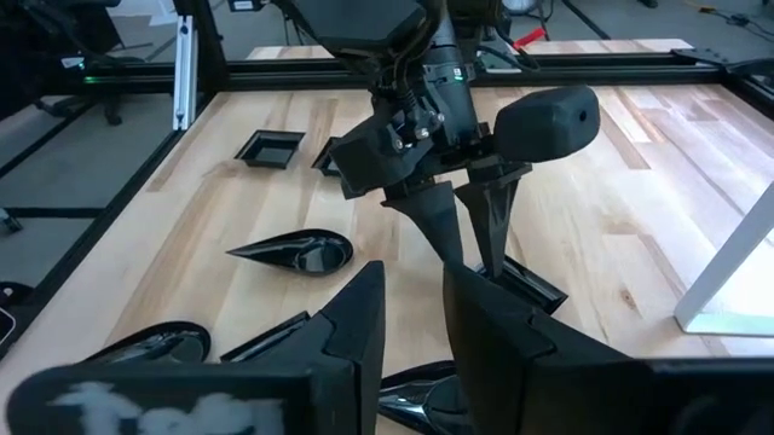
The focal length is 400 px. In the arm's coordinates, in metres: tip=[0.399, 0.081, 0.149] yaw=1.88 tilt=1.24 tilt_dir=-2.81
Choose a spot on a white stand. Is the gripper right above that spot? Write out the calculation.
White stand: at (729, 324)
Going straight down, the gripper lands: below the image
Gap right in the image ≈ 0.216 m
Gap up in the image ≈ 0.087 m
Image right, in the arm's axes = (cos(yaw), sin(yaw)) = (cos(1.88), sin(1.88)) = (-0.304, 0.953)
Image up, in the arm's axes = (-sin(yaw), cos(yaw)) = (-0.953, -0.304)
Move = gap right × image right + gap up × image up = 0.216 × (-0.304, 0.953) + 0.087 × (-0.953, -0.304) = (-0.149, 0.179) m
Target = tip + move = (0.399, 0.081) + (-0.149, 0.179) = (0.250, 0.260) m
Distance to move = √((-0.149)² + 0.179²) = 0.233 m
Lined up (within 0.02 m)? 0.233 ≥ 0.02, so no
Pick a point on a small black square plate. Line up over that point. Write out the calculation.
Small black square plate: at (267, 151)
Going straight down, the gripper lands: below the image
Gap right in the image ≈ -0.156 m
Gap up in the image ≈ 0.320 m
Image right, in the arm's axes = (cos(yaw), sin(yaw)) = (cos(1.88), sin(1.88)) = (-0.304, 0.953)
Image up, in the arm's axes = (-sin(yaw), cos(yaw)) = (-0.953, -0.304)
Move = gap right × image right + gap up × image up = -0.156 × (-0.304, 0.953) + 0.320 × (-0.953, -0.304) = (-0.258, -0.246) m
Target = tip + move = (0.399, 0.081) + (-0.258, -0.246) = (0.141, -0.165) m
Distance to move = √((-0.258)² + (-0.246)²) = 0.356 m
Already lined up (within 0.02 m)? 0.356 ≥ 0.02, so no
